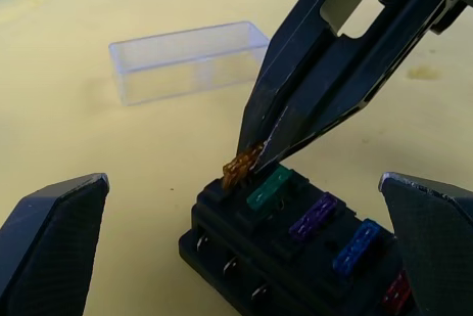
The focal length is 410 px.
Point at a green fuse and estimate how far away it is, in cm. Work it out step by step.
Pixel: (266, 191)
Endpoints: (250, 207), (287, 170)
Apparent size = sqrt((287 - 250)^2 + (207 - 170)^2) = 52 px
Actual size: about 1.8 cm
Depth = focal length * actual size / apparent size = 410 * 1.8 / 52 = 14.2 cm
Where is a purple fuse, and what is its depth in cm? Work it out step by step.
Pixel: (319, 214)
Endpoints: (293, 239), (335, 197)
Apparent size = sqrt((335 - 293)^2 + (239 - 197)^2) = 59 px
Actual size: about 1.9 cm
Depth = focal length * actual size / apparent size = 410 * 1.9 / 59 = 13.2 cm
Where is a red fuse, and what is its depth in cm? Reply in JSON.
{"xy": [397, 294], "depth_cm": 10.9}
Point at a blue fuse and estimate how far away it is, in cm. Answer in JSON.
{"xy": [366, 234], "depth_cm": 12.0}
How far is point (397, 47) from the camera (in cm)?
11.1
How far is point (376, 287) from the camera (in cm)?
11.5
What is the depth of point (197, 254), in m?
0.143
